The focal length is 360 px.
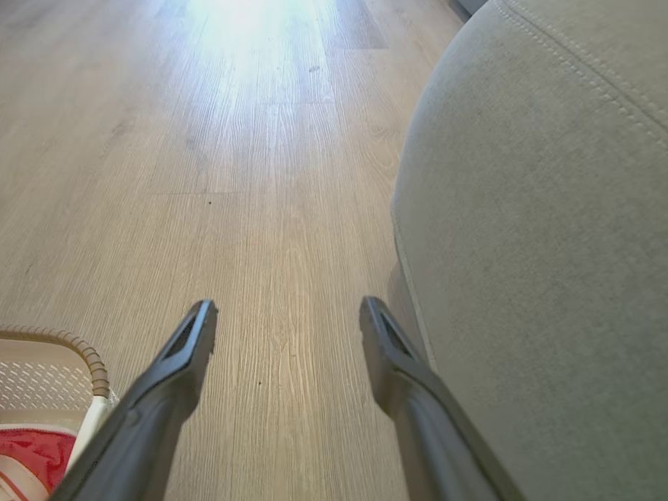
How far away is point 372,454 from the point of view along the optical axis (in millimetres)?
383

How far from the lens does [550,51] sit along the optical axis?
221mm

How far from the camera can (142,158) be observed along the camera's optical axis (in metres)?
0.679

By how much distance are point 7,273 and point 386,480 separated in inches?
23.30

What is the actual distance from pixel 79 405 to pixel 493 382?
1.134 feet

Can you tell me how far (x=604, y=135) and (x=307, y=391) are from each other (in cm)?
35.7

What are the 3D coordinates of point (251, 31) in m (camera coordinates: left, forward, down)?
(0.261, 1.122, -0.698)

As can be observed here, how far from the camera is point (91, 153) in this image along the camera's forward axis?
67.9 cm

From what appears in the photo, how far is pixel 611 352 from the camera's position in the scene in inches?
6.14

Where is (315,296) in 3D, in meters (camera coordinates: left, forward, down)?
(0.027, 0.501, 0.065)

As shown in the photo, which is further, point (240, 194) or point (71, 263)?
point (240, 194)

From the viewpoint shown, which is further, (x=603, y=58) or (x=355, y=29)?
(x=355, y=29)

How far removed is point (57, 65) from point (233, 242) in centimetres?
90.5

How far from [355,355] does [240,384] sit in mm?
142

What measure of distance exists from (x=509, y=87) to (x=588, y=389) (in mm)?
172

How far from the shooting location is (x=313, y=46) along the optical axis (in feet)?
3.482

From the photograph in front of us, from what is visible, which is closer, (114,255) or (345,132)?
(114,255)

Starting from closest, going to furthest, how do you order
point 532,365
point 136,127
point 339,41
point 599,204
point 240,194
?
point 599,204
point 532,365
point 240,194
point 136,127
point 339,41

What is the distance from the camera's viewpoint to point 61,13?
1.200 m

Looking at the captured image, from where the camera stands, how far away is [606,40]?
203 millimetres

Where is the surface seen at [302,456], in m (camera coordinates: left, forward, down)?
(0.033, 0.373, 0.215)

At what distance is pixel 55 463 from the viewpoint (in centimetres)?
29.7

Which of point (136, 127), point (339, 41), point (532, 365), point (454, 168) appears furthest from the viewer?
point (339, 41)
